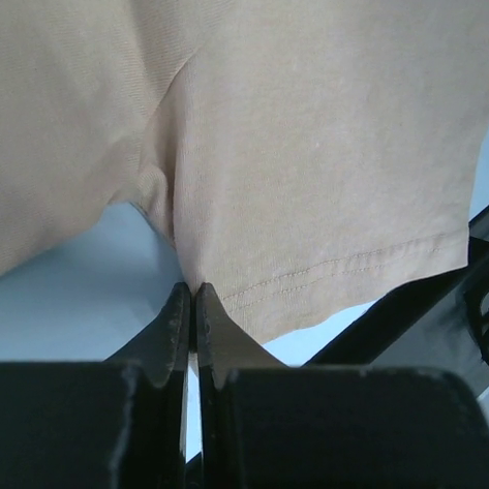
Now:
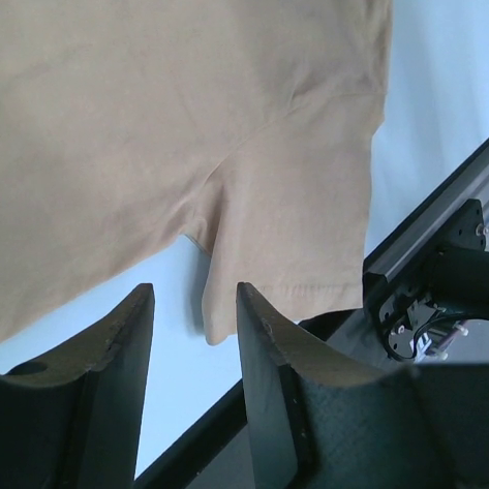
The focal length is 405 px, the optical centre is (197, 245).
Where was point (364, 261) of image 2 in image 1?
[467, 221]
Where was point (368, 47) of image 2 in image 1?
out of view
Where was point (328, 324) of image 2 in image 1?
[395, 319]
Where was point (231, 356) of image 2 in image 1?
hidden
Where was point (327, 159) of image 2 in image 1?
[428, 42]
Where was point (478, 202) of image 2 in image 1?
out of view
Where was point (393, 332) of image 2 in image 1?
out of view
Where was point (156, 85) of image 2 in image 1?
out of view
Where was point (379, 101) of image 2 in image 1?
out of view
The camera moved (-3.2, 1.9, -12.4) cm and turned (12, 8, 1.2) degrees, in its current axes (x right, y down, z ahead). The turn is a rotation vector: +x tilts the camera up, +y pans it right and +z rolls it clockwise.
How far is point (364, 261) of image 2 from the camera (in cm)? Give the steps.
Same point in image 1: (467, 221)
Lens distortion: small
Without the rotation = (467, 221) rotated by (-12, -8, -1.2) degrees = (394, 300)
Disparity in y = 300 − 261 = 39 px
Pixels from centre = 300 − 245 = 55 px
Depth = (focal length × move down − pixels from centre × move ahead) / disparity = (405 × 1.9 − 55 × (-12.4)) / 39 = (769.5 − (-682)) / 39 = 1451.5 / 39 = 37.2 cm
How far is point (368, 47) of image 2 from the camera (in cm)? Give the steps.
Same point in image 1: out of view, so can't triangulate
Depth by eye ≈ 30.9 cm
